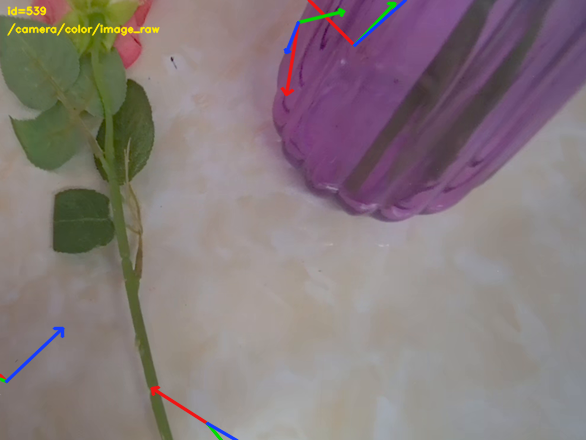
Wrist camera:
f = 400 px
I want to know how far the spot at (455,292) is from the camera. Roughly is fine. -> 219 mm
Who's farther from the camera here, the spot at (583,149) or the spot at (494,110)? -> The spot at (583,149)
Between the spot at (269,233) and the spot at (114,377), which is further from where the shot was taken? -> The spot at (269,233)
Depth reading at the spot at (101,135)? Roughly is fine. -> 191 mm
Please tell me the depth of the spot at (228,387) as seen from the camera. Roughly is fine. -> 178 mm
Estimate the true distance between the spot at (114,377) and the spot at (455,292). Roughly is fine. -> 167 mm
